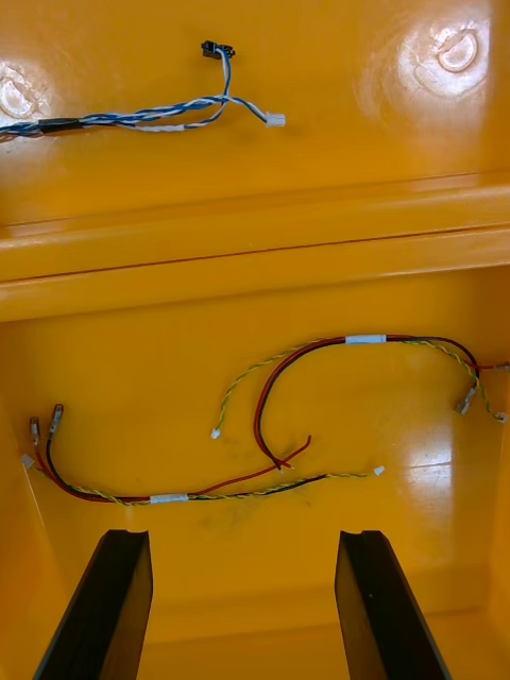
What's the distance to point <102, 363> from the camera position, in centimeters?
Estimated at 23.5 centimeters.
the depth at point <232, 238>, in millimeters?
It's roughly 156 millimeters from the lens.
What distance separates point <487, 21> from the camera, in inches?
Depth: 7.6 inches.
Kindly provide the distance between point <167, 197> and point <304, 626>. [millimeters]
It comes to 311 millimeters.
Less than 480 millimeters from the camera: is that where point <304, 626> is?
Yep.
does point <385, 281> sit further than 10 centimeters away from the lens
Yep.
